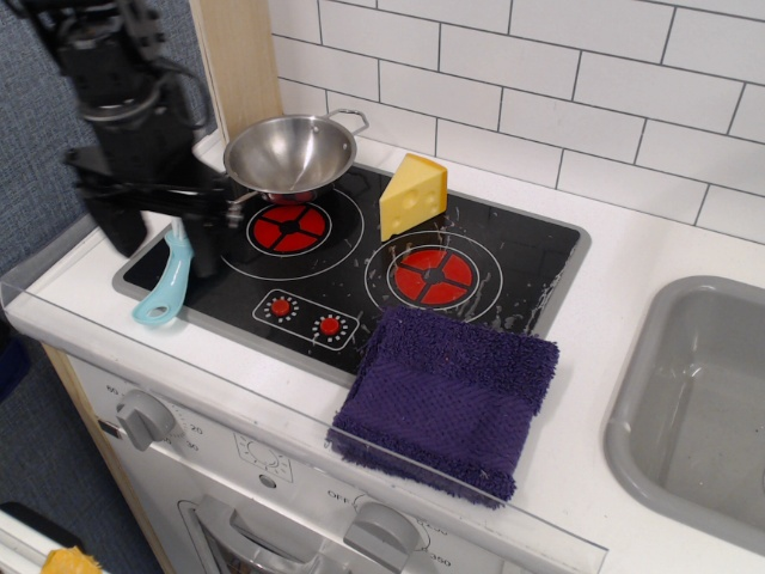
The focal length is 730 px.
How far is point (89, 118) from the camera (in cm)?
35.0
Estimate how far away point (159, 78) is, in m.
0.373
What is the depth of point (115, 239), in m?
0.428
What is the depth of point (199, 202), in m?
0.390
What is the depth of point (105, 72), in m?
0.339
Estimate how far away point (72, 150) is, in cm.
40.8
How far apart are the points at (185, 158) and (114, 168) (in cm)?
3.7
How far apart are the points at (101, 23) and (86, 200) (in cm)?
10.6
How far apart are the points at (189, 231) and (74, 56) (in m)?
0.105
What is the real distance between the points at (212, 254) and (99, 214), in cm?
6.9
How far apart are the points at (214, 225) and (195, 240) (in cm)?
1.4
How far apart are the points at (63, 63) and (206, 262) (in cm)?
12.5
